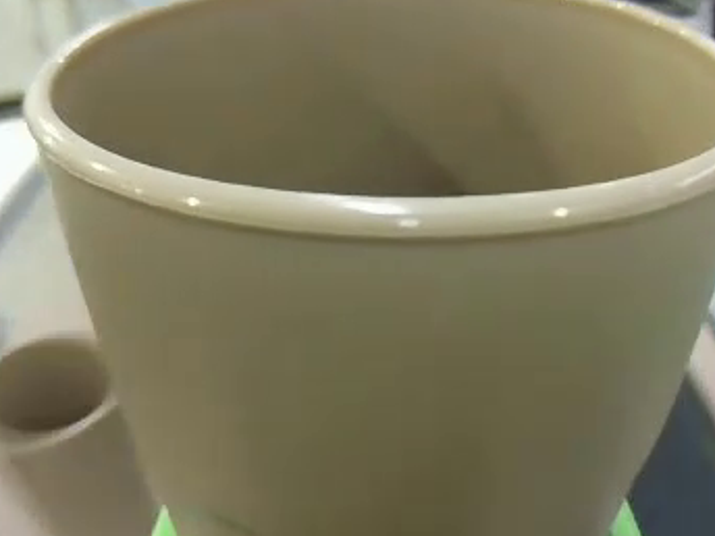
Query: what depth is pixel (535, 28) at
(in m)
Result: 0.103 metres.
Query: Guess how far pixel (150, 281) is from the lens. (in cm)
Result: 6.1 centimetres, roughly.
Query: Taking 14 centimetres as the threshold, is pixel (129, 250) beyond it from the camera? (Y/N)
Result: N
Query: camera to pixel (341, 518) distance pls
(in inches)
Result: It's 2.8 inches away.
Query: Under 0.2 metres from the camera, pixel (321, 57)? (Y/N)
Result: Y
